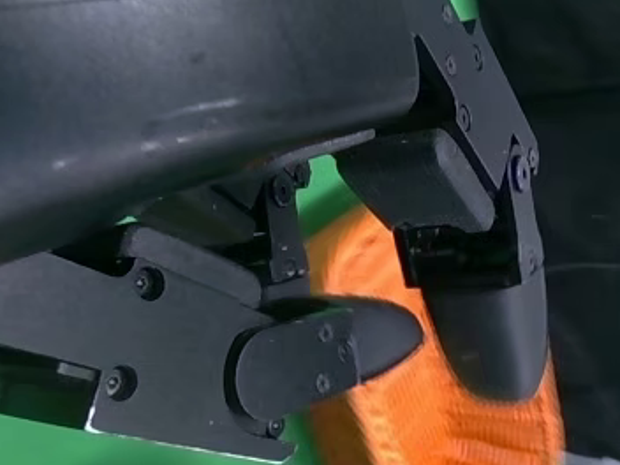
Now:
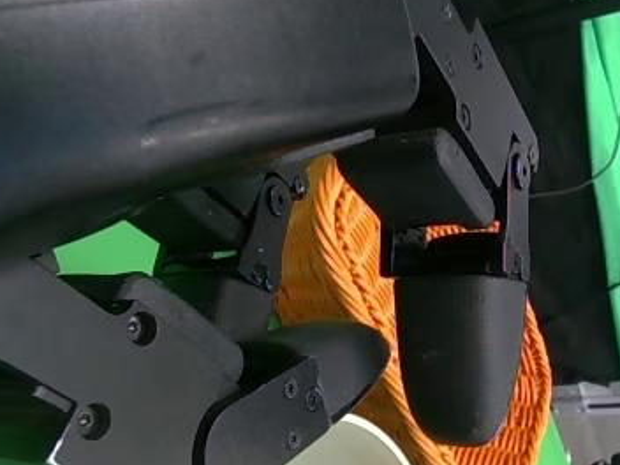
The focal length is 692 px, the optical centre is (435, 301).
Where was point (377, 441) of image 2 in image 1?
out of view
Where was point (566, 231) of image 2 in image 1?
[615, 305]
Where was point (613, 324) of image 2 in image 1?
out of view
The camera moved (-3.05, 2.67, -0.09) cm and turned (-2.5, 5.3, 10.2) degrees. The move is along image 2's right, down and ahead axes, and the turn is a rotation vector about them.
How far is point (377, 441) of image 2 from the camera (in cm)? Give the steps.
In image 1: out of view, so can't triangulate
Estimated depth ≈ 32.1 cm
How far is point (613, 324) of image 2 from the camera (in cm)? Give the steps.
In image 1: out of view, so can't triangulate
Estimated depth ≈ 107.8 cm
